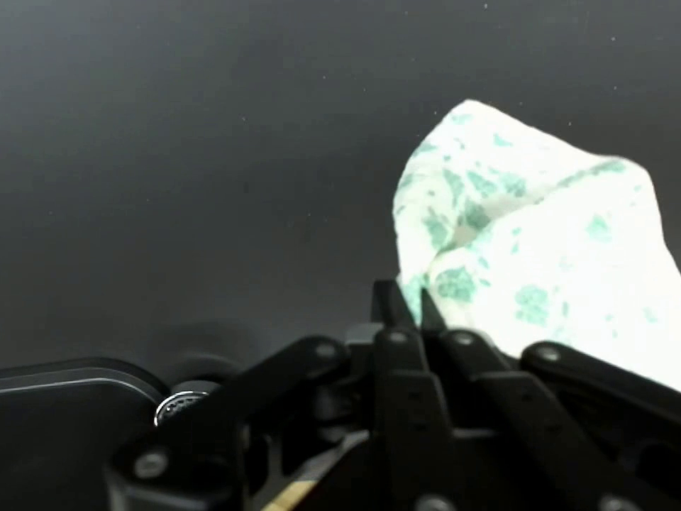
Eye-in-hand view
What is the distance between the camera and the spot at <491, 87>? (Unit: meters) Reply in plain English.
The photo places the spot at <491, 87> at a depth of 0.366 metres.
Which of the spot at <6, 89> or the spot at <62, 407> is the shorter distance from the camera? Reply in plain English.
Out of the spot at <6, 89> and the spot at <62, 407>, closest to the camera is the spot at <6, 89>.
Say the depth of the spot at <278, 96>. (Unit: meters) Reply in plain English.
In camera coordinates, the spot at <278, 96> has a depth of 0.370 metres.
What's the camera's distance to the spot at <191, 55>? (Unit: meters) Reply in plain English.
The spot at <191, 55> appears at a camera distance of 0.356 metres.
